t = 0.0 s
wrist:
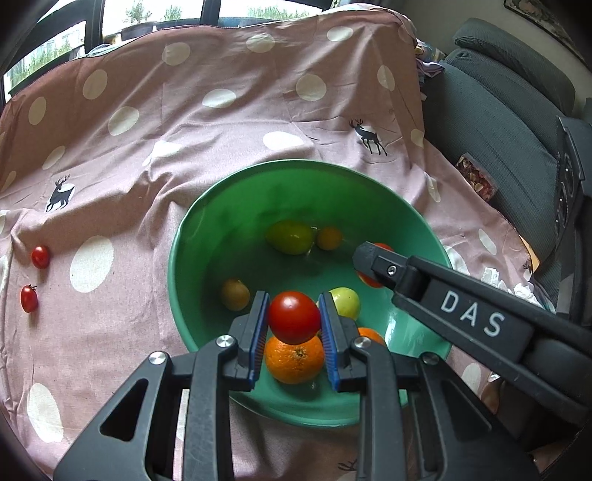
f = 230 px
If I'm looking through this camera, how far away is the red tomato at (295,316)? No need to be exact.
About 0.10 m.
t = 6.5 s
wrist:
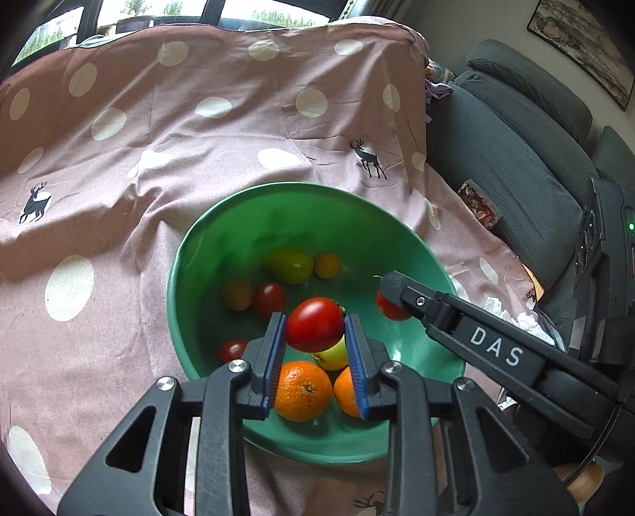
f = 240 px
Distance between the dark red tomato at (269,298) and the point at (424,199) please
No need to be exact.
About 0.38 m.
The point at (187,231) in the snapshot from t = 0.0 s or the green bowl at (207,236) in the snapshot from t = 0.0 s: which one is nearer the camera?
The point at (187,231) in the snapshot from t = 0.0 s.
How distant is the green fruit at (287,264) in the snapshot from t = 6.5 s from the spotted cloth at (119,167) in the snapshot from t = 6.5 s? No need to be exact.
About 0.27 m.
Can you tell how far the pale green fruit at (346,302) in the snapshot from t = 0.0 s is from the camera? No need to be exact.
About 0.17 m.
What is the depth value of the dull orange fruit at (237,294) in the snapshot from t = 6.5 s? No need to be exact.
About 0.18 m.
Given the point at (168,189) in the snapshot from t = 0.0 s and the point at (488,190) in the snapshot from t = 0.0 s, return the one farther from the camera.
The point at (488,190) in the snapshot from t = 0.0 s.
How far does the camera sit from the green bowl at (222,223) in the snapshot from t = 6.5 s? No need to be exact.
About 0.16 m.
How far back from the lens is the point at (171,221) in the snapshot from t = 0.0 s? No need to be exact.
About 0.18 m.
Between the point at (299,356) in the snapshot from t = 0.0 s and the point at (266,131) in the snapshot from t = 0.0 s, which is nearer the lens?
The point at (299,356) in the snapshot from t = 0.0 s.
